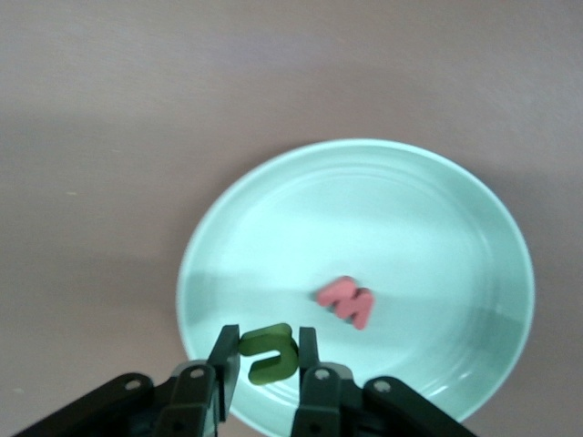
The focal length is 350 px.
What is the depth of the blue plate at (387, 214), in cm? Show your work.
Physical size ≈ 18.7 cm
Edge pixels: (197, 228), (533, 305)
Size in the image = √((533 − 197)² + (305 − 228)²) = 345 px
Distance from the camera = focal length × physical size / size in the image = 350 × 18.7 / 345 = 19.0 cm
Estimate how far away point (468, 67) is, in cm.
18.6
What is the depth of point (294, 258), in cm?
21.3
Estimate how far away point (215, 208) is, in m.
0.184
